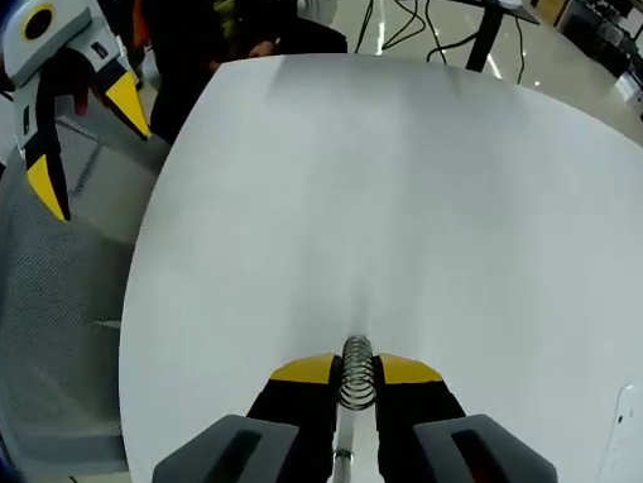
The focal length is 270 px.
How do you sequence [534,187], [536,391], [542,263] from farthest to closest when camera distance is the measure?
[534,187] → [542,263] → [536,391]

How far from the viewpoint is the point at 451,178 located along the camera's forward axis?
0.746 feet

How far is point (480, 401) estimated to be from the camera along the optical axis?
0.520 ft

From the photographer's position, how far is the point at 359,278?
0.205 m

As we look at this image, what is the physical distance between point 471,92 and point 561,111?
18.1 cm

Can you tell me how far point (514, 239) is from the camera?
20.1 cm

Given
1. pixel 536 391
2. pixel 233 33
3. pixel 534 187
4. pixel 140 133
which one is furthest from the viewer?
pixel 233 33

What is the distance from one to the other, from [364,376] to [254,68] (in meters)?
0.387

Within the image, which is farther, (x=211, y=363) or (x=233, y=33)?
(x=233, y=33)

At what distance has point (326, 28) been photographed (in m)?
0.663

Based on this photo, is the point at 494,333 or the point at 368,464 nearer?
the point at 368,464

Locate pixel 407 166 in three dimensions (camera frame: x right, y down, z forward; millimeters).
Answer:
(80, -71, 236)

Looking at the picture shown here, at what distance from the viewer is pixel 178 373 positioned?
0.190 m

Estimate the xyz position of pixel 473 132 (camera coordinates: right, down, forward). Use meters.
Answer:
(0.166, -0.123, 0.245)

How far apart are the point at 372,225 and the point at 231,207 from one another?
0.128 m

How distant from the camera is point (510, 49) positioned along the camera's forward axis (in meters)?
1.477

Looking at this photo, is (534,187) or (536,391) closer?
(536,391)

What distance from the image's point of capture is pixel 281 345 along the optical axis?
193 millimetres

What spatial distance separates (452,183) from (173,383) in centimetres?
31.5

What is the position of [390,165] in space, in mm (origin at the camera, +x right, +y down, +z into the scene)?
(64, -72, 237)

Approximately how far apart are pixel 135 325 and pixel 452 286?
0.294 metres

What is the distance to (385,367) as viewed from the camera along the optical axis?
93 millimetres

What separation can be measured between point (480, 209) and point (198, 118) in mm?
339
